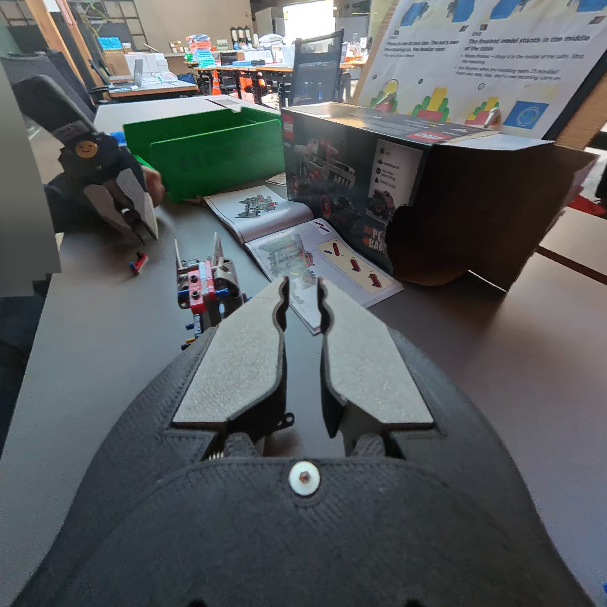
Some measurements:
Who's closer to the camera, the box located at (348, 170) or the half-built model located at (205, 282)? half-built model
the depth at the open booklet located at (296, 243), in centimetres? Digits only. 35.4
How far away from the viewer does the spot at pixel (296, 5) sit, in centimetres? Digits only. 394.1
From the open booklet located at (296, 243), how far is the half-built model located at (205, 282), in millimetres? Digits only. 200
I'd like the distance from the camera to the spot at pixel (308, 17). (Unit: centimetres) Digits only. 393.5
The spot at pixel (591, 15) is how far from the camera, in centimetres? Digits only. 23.6
